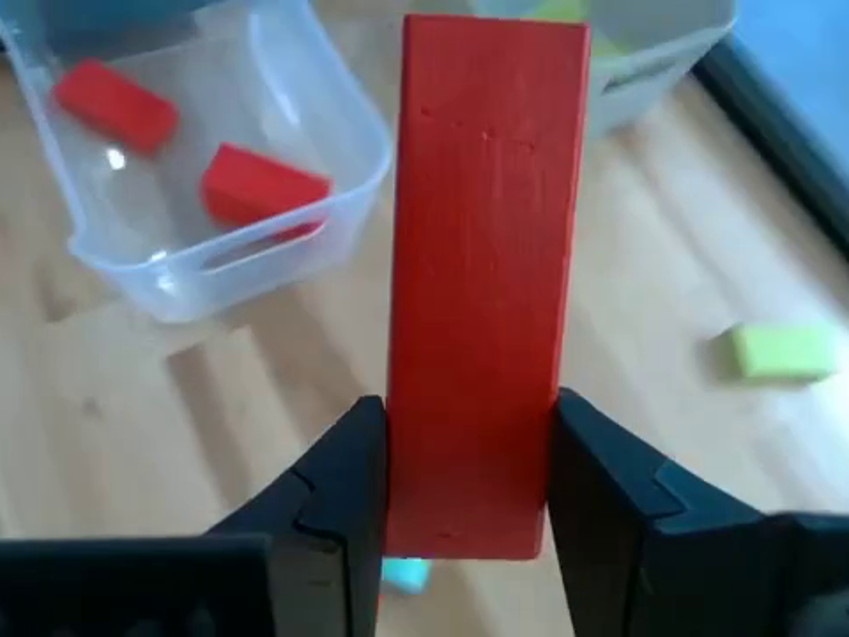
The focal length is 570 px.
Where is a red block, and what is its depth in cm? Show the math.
Position in the image: (496, 71)
Opposite edges: (394, 284), (567, 293)
Apparent size = sqrt((567 - 394)^2 + (293 - 284)^2) = 173 px
Actual size ≈ 2.7 cm
Distance from the camera = focal length * actual size / apparent size = 570 * 2.7 / 173 = 8.9 cm
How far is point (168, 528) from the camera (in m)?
0.26
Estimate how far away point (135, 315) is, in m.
0.29
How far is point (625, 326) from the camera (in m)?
0.34
